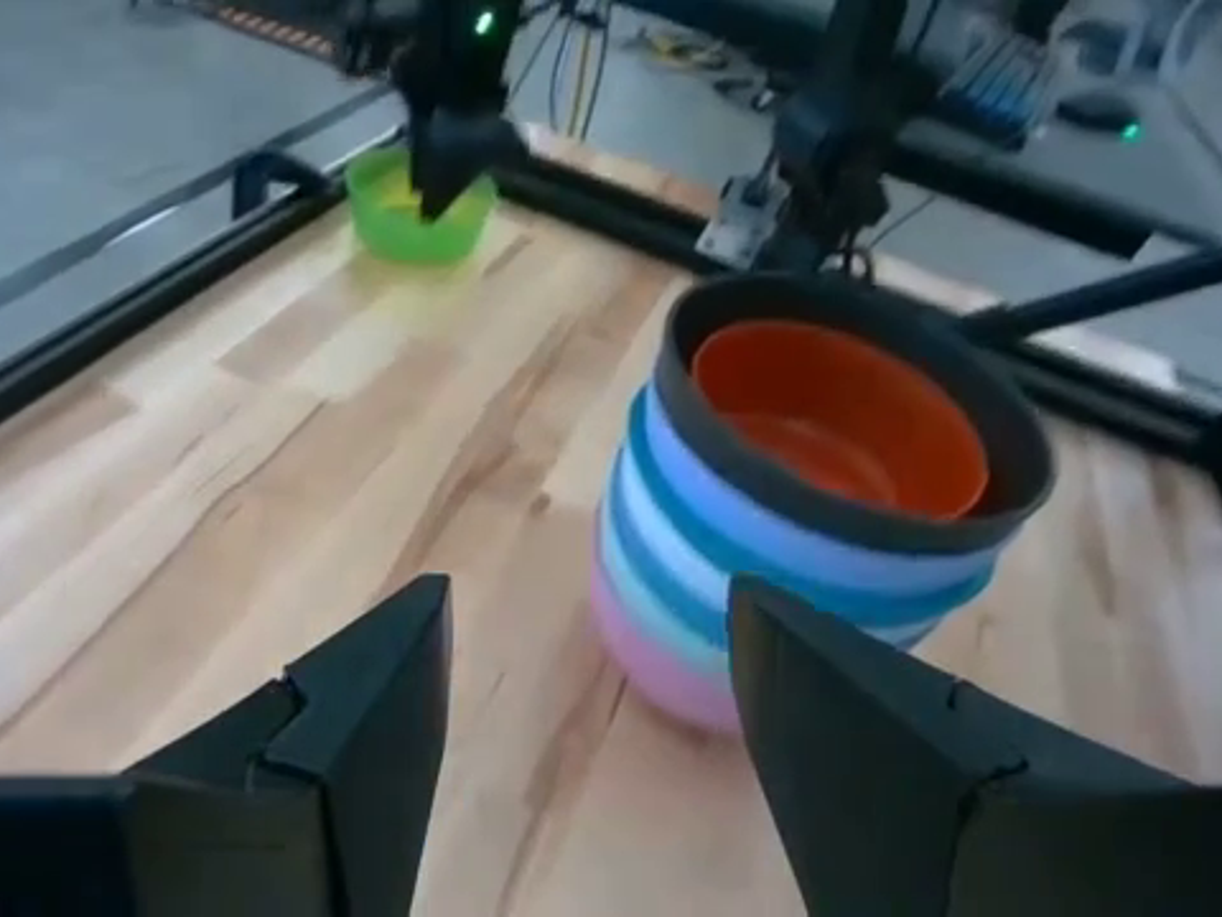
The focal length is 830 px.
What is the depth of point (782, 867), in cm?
35.0
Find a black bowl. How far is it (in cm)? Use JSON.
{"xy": [884, 319], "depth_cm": 35.7}
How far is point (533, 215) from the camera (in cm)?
73.1
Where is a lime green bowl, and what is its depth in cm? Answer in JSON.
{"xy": [411, 240], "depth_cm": 62.6}
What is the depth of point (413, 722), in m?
0.084
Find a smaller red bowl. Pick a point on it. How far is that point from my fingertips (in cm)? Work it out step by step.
Where the fingertips would meet: pixel (593, 610), depth ≈ 11.0 cm
Smaller red bowl: pixel (828, 403), depth ≈ 37.2 cm
Forward = object depth − fingertip depth = 37.2 − 11.0 = 26.2 cm
Right of the fingertips ≈ 13.1 cm
Down from the fingertips ≈ -4.7 cm
Total distance = √(forward² + right² + down²) = √(26.2² + 13.1² + (-4.7)²) = 29.7 cm
